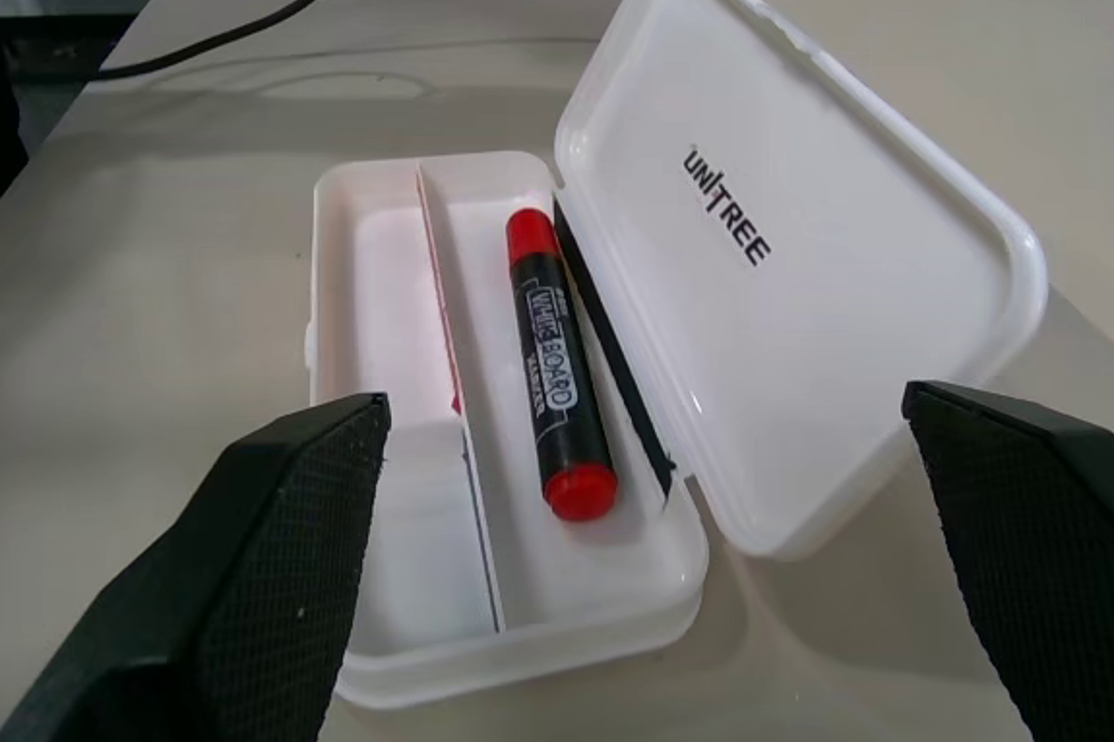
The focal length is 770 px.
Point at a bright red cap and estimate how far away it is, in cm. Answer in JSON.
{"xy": [582, 494], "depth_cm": 15.9}
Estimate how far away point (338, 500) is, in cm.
8.1
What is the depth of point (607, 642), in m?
0.138
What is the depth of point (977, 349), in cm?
11.0
